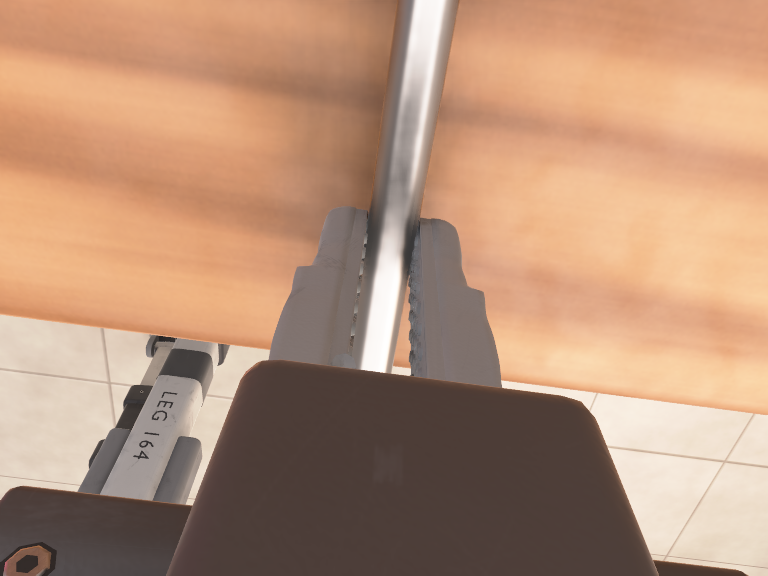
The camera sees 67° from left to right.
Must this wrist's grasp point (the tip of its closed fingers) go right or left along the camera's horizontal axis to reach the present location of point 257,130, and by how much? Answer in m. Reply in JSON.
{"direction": "left", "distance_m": 0.040}

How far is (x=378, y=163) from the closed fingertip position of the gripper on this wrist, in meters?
0.026

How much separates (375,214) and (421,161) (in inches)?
0.74

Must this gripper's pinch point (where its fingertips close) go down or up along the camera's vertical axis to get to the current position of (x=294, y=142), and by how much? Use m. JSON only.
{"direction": "up", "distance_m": 0.030}

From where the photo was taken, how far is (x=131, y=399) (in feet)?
2.906

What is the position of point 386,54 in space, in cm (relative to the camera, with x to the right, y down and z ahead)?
(0.1, -6.6, 16.4)

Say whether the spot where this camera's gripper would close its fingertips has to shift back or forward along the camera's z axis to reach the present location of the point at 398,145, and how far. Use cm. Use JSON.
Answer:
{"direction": "back", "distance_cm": 2.4}

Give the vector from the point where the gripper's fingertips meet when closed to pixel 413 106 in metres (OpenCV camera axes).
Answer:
(0.005, -0.029, -0.029)

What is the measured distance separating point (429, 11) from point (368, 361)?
9.8 centimetres

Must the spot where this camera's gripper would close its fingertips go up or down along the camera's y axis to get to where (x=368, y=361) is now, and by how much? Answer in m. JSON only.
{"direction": "down", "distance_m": 0.036}

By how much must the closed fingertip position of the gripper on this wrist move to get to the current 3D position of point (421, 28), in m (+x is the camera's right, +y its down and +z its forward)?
(0.007, -0.044, -0.038)

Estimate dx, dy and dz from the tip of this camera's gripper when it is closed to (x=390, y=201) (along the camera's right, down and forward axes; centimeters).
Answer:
(0.0, -0.8, -1.7)

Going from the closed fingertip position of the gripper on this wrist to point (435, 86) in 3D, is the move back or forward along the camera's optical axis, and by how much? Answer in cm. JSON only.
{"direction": "back", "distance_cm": 3.1}

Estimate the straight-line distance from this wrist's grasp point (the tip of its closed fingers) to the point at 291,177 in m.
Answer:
0.040

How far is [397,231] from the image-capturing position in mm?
156

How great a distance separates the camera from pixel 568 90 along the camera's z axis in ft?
0.550

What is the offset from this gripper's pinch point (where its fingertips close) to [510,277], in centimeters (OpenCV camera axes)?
(4.2, 1.0, 3.1)

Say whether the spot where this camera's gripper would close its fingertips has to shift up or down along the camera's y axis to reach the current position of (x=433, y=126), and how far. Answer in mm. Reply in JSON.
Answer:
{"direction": "up", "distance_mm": 26}

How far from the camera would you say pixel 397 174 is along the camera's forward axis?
0.148 m
